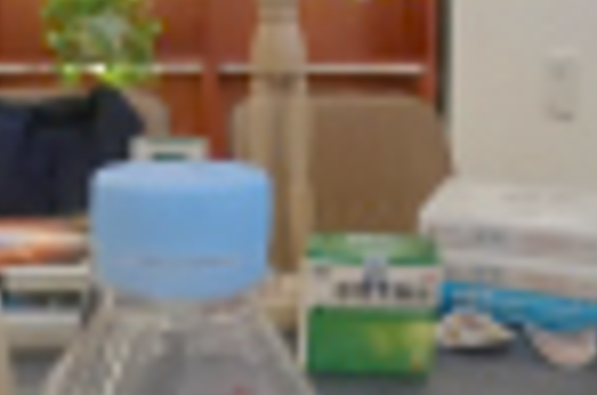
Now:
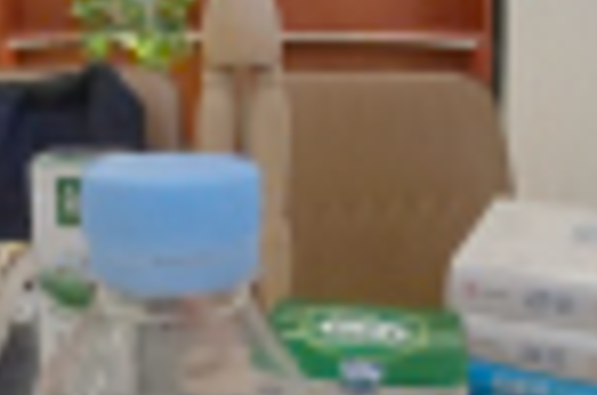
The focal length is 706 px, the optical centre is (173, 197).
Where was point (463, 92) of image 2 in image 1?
[415, 112]
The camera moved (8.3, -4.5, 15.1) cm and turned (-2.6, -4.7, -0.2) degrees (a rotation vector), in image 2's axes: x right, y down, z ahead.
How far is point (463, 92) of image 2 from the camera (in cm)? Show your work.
Same point in image 1: (415, 112)
Lens distortion: too large to triangulate
Estimated depth ≈ 93.9 cm
